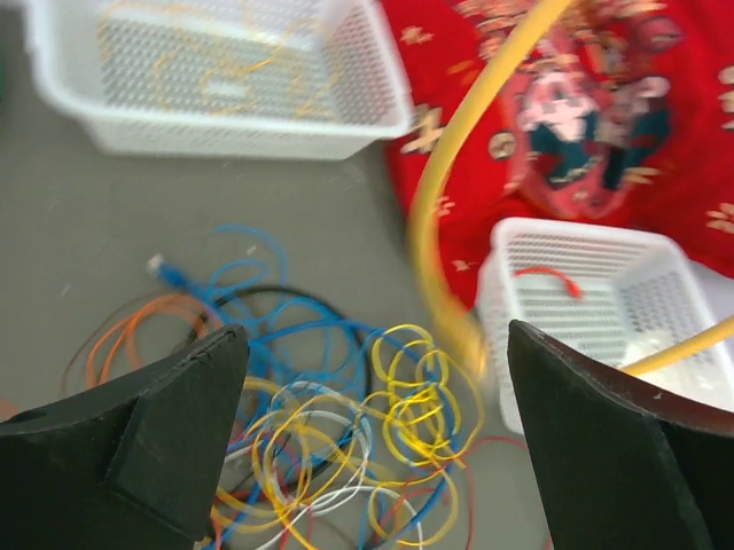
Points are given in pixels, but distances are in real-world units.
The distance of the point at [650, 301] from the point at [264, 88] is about 62.1cm.
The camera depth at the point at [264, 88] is 56.0cm.
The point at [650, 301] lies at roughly 65.9cm from the camera.
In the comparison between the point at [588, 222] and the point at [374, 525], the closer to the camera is the point at [374, 525].
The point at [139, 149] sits 44.6cm from the camera.
